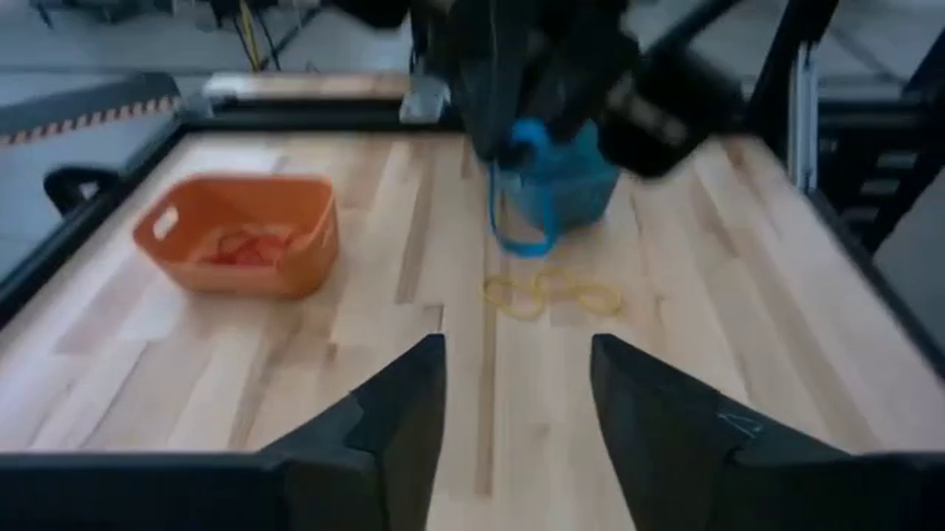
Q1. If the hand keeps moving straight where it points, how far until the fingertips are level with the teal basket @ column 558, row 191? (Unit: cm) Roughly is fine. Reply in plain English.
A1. Along the tool axis, the teal basket @ column 558, row 191 sits beyond the tool tip by 32 cm.

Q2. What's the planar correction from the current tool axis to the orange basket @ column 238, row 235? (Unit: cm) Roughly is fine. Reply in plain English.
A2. The in-plane displacement from the gripper axis to the orange basket @ column 238, row 235 amounts to 24 cm left and 7 cm down.

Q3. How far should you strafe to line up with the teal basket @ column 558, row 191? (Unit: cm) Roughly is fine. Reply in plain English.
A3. Compared with the fingertips, the teal basket @ column 558, row 191 sits off to the side by 6 cm right.

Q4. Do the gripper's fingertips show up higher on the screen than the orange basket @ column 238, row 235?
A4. No.

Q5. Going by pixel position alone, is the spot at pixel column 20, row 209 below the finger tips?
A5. No.

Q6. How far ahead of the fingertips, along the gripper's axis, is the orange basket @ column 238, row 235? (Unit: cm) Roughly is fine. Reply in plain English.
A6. Moving straight along its axis, the tool tip reaches the level of the orange basket @ column 238, row 235 after 34 cm.

